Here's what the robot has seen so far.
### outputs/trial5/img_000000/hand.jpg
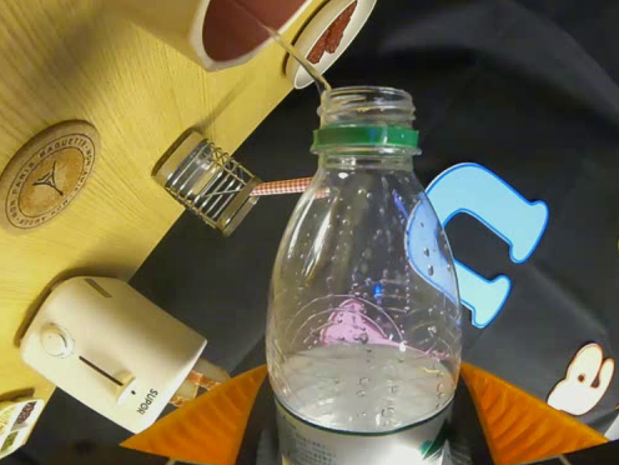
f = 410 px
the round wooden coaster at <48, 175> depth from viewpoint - 24.2 cm.
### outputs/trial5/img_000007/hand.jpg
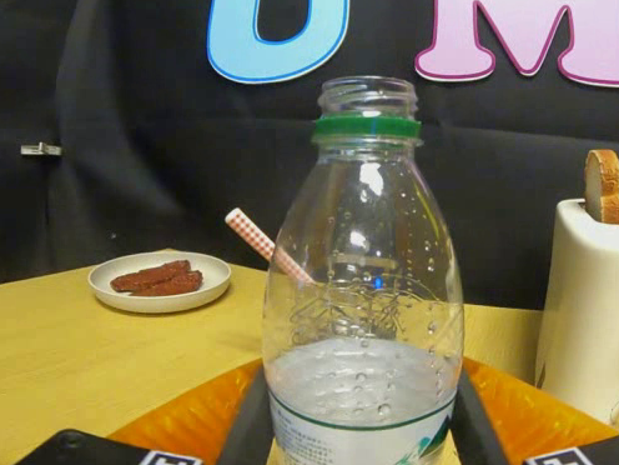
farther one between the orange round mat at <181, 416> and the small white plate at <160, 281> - The small white plate.
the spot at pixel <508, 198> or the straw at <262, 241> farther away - The spot at pixel <508, 198>.
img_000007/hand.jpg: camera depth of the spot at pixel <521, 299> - 52.8 cm.
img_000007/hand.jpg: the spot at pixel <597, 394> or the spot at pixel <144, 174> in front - The spot at pixel <597, 394>.
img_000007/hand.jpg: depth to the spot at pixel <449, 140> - 53.8 cm.
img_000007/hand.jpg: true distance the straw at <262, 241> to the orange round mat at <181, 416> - 20.0 cm.
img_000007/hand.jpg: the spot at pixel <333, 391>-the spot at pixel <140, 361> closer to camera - The spot at pixel <333, 391>.
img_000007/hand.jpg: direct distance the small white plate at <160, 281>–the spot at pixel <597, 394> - 49.6 cm.
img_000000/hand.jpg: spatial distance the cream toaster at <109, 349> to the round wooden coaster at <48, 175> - 18.9 cm.
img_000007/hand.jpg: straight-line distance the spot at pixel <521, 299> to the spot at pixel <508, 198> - 17.1 cm.
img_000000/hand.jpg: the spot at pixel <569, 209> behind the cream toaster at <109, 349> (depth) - 54.5 cm.
